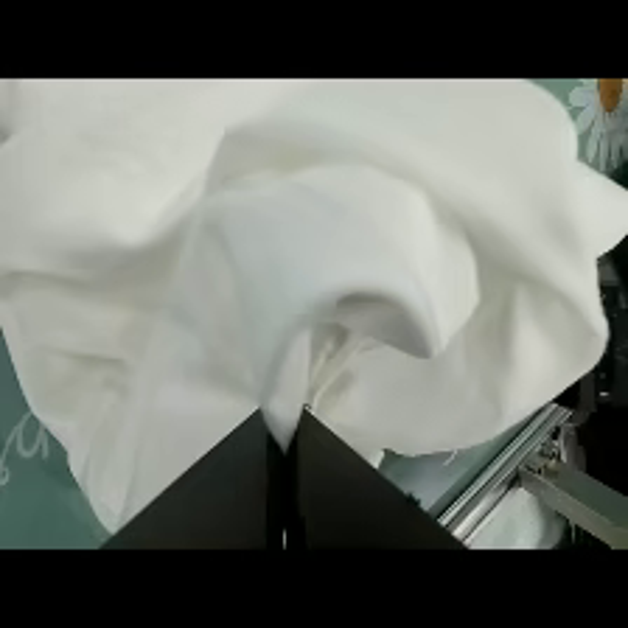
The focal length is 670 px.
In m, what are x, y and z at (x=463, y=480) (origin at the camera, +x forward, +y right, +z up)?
(0.425, 0.108, -0.099)

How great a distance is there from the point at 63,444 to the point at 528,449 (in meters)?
0.325

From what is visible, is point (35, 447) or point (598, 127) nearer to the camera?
point (35, 447)

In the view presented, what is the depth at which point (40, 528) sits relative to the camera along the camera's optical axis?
0.247 meters

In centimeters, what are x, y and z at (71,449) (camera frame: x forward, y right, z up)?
(23.9, -7.8, -4.5)

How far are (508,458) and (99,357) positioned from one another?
0.310m

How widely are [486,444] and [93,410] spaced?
0.286 metres

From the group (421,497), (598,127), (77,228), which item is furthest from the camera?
(598,127)

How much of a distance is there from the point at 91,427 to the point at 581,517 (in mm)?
310

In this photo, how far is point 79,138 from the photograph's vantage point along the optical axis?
23.1cm

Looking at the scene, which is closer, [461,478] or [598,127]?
[461,478]

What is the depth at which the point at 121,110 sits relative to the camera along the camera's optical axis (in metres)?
0.240

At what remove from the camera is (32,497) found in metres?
0.243

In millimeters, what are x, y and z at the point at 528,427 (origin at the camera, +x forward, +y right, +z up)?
(468, 164, -72)

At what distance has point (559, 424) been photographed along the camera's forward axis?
0.472 meters

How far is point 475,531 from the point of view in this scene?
0.417m

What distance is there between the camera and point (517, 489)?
447mm

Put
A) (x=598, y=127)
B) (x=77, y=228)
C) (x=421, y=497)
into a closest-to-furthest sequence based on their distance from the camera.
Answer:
(x=77, y=228), (x=421, y=497), (x=598, y=127)

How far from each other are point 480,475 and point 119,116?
318 millimetres

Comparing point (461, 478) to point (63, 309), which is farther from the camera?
point (461, 478)

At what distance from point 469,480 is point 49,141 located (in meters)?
0.325

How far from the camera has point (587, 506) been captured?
403mm

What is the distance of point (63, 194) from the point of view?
224 millimetres
